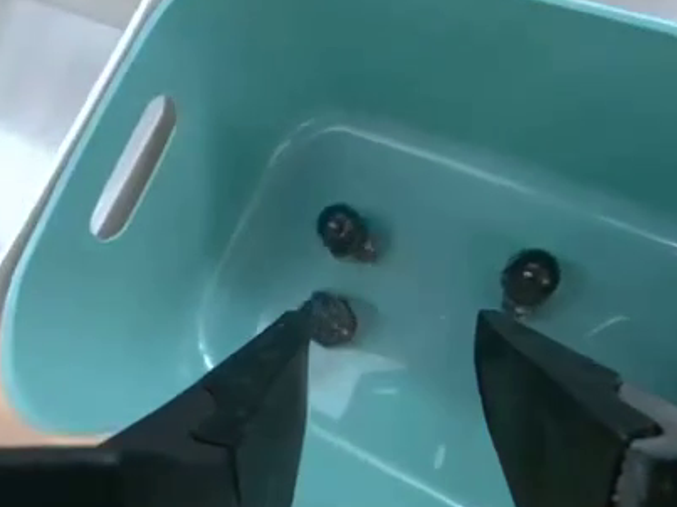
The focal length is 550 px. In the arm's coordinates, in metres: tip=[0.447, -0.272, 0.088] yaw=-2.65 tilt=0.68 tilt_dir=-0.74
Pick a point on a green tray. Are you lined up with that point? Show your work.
Green tray: at (672, 138)
Where the gripper would land, going straight down: (443, 358)
Offset right in the picture: about 0.069 m
Offset up in the picture: about 0.055 m
Picture right, in the arm's axes = (cos(yaw), sin(yaw)) = (cos(-2.65), sin(-2.65)) = (-0.882, -0.472)
Picture up, in the arm's axes = (-sin(yaw), cos(yaw)) = (0.472, -0.882)
Move = offset right * picture right + offset up * picture up = 0.069 * (-0.882, -0.472) + 0.055 * (0.472, -0.882) = (-0.035, -0.081) m
Goal = tip + move = (0.447, -0.272) + (-0.035, -0.081) = (0.412, -0.353) m
Length of the move = sqrt((-0.035)^2 + (-0.081)^2) = 0.088 m
Lined up (within 0.02 m)? 0.088 >= 0.02, so no
